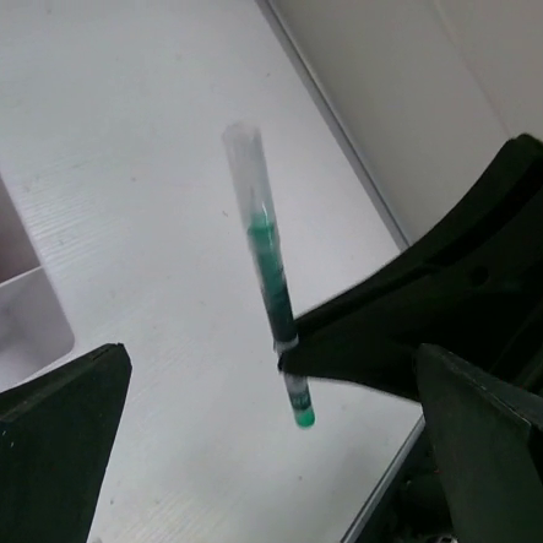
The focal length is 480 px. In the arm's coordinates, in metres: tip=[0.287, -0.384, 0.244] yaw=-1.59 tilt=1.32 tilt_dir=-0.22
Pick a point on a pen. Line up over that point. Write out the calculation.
Pen: pixel (269, 270)
Where the gripper would land: (70, 424)
Error right in the picture ≈ 0.003 m
Error up in the picture ≈ 0.031 m
Picture right, in the arm's axes = (cos(yaw), sin(yaw)) = (cos(-1.59), sin(-1.59)) = (-0.019, -1.000)
Picture up, in the arm's axes = (-sin(yaw), cos(yaw)) = (1.000, -0.019)
Move = error right · picture right + error up · picture up = 0.003 · (-0.019, -1.000) + 0.031 · (1.000, -0.019) = (0.031, -0.004) m
Goal = tip + move = (0.287, -0.384) + (0.031, -0.004) = (0.318, -0.388) m
Length of the move = √(0.031² + (-0.004)²) = 0.031 m
Lined up to begin with (within 0.02 m)? 0.031 ≥ 0.02, so no
